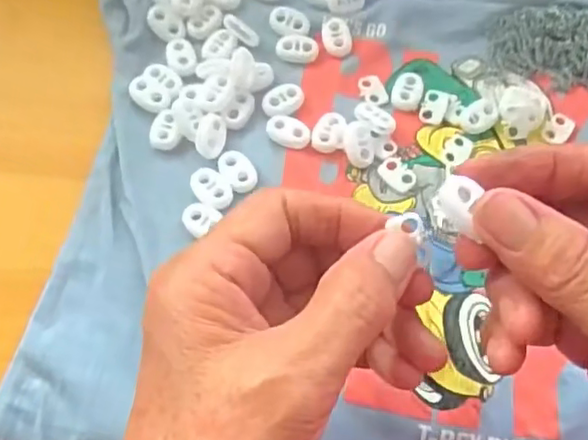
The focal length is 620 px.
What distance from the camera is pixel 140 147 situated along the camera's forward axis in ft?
0.998

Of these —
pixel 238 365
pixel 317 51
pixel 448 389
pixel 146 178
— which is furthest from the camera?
pixel 317 51

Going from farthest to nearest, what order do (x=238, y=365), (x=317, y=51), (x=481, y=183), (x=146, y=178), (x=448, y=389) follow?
1. (x=317, y=51)
2. (x=146, y=178)
3. (x=448, y=389)
4. (x=481, y=183)
5. (x=238, y=365)

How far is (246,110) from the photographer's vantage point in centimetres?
31.5

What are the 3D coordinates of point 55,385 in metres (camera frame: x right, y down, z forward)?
(-0.097, 0.068, 0.255)

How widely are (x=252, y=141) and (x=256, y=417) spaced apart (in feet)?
0.580

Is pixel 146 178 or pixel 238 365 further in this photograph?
pixel 146 178

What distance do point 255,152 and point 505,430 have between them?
0.168 metres

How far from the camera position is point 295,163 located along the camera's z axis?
30.6 centimetres

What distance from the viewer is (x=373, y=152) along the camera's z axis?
0.306 m

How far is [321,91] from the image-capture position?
325 mm

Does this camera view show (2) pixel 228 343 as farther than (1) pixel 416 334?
No

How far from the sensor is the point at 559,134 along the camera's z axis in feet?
1.047

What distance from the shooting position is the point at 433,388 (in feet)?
0.859

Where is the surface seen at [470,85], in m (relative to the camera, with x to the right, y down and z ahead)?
(0.094, -0.071, 0.332)

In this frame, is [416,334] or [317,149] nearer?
[416,334]

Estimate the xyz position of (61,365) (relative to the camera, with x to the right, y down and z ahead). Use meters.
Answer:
(-0.096, 0.060, 0.259)

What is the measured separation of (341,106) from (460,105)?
0.061 m

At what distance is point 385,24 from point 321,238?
0.605 feet

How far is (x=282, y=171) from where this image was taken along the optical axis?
0.998ft

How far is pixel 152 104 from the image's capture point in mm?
313

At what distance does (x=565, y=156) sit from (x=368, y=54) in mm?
163

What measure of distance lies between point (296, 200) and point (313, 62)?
15.2 centimetres
